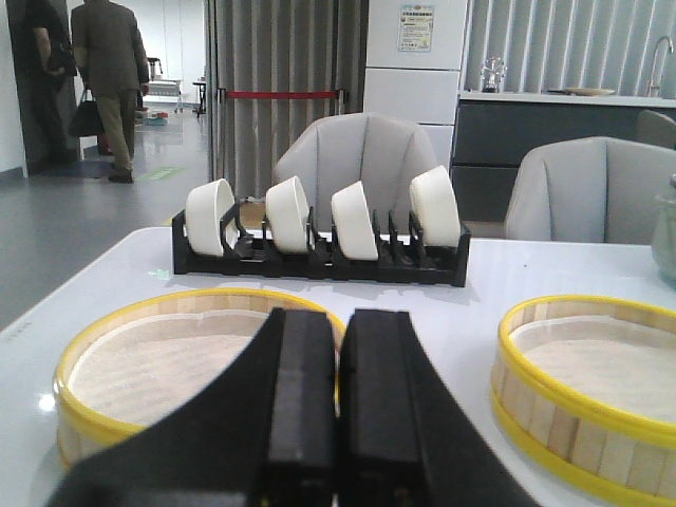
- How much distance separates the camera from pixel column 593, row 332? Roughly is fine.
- ~524 millimeters
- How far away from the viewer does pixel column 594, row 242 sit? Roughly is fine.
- ~1106 millimeters
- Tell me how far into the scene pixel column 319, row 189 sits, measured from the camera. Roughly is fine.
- ~1581 millimeters
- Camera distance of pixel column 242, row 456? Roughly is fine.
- ~68 millimeters
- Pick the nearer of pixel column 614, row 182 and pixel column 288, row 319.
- pixel column 288, row 319
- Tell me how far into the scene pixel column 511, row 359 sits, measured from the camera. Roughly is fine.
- ~417 millimeters
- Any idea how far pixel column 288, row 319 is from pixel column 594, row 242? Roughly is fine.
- ~1141 millimeters
